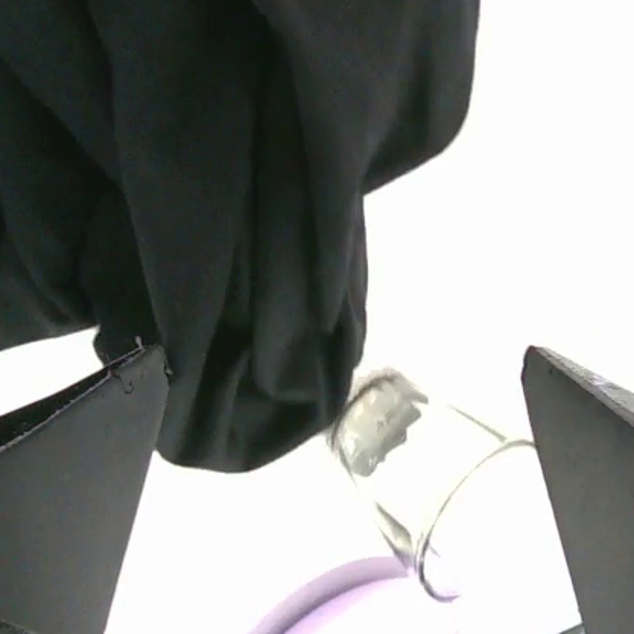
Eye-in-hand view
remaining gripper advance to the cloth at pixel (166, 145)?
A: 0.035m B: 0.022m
A
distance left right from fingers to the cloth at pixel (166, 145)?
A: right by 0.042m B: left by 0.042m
B
